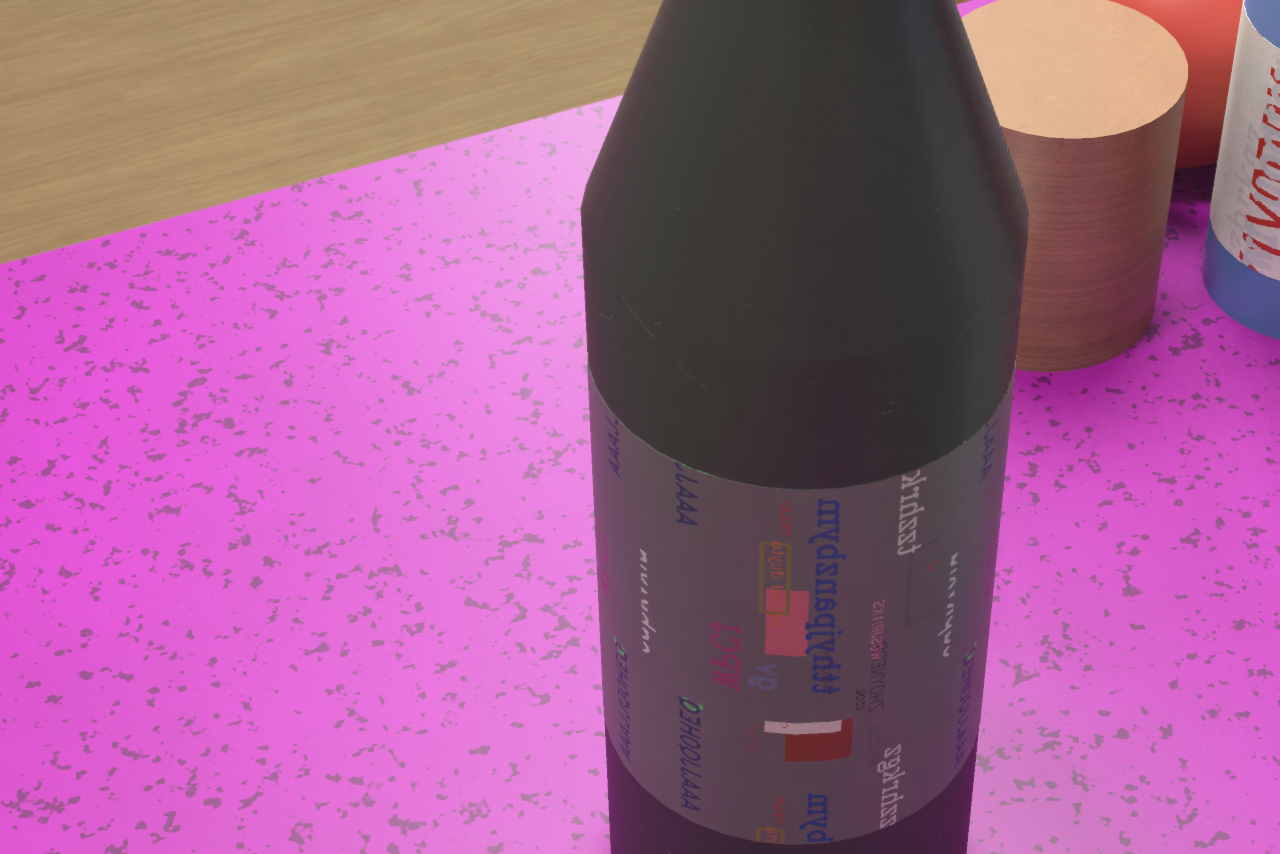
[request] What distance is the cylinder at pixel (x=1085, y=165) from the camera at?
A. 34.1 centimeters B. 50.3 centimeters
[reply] B
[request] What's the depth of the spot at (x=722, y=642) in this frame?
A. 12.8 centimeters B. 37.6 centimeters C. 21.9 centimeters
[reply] B
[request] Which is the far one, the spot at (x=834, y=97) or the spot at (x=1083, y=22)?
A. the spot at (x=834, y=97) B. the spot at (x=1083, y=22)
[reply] B
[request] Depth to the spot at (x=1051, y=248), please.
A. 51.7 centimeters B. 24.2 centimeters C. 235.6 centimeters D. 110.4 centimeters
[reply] A
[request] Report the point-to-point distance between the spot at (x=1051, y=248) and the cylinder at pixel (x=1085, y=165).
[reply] 2.1 centimeters
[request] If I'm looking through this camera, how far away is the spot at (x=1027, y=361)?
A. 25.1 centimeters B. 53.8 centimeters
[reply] B
